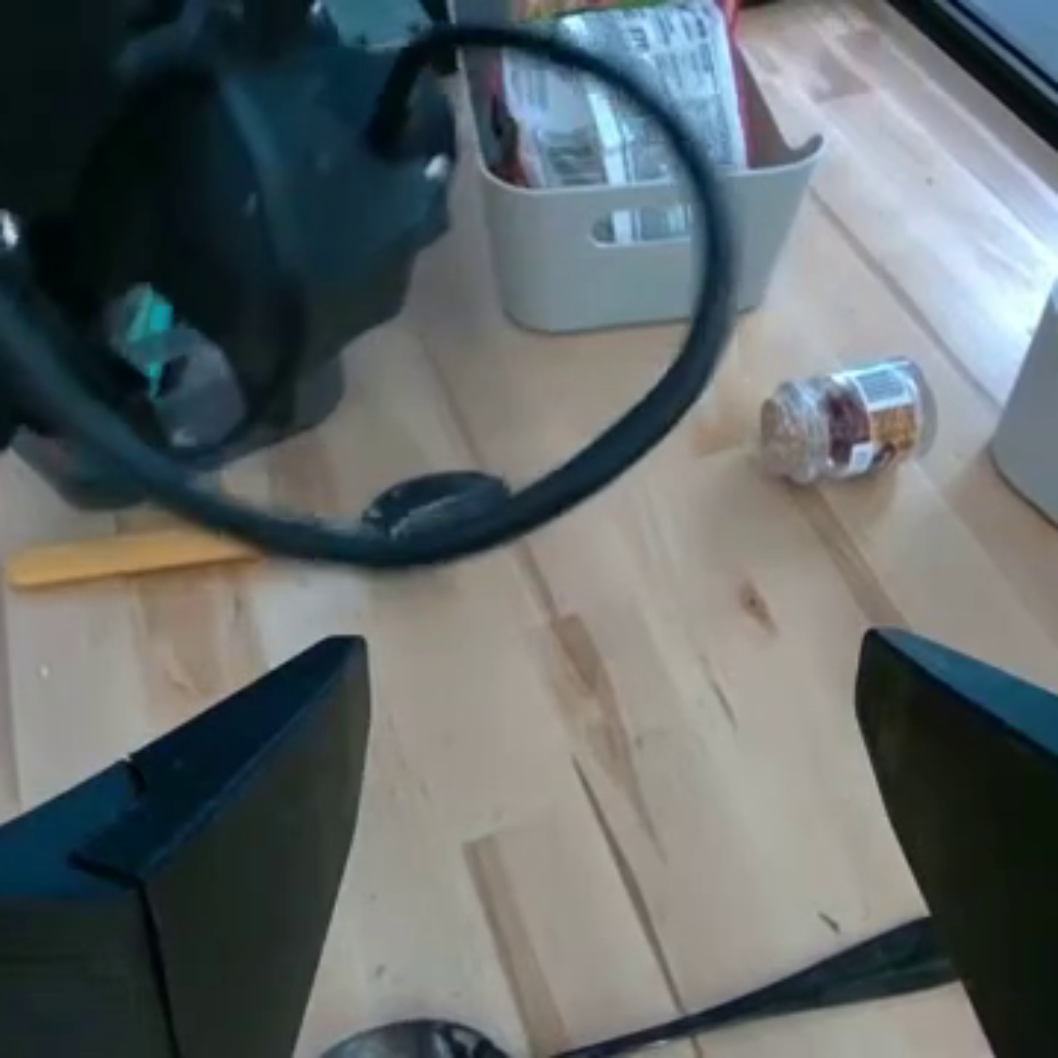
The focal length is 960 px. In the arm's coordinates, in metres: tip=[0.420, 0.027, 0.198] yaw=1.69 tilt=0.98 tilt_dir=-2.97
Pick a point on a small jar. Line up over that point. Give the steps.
Small jar: pixel (844, 421)
Spot straight below the gripper: (630, 1000)
Gap right in the picture ≈ 0.086 m
Gap up in the picture ≈ 0.188 m
Picture right, in the arm's axes = (cos(yaw), sin(yaw)) = (cos(1.69), sin(1.69)) = (-0.119, 0.993)
Picture up, in the arm's axes = (-sin(yaw), cos(yaw)) = (-0.993, -0.119)
Move = gap right * picture right + gap up * picture up = 0.086 * (-0.119, 0.993) + 0.188 * (-0.993, -0.119) = (-0.197, 0.063) m
Goal = tip + move = (0.420, 0.027) + (-0.197, 0.063) = (0.223, 0.090) m
Distance to move = sqrt((-0.197)^2 + 0.063^2) = 0.207 m
Already lined up (within 0.02 m)? 0.207 >= 0.02, so no
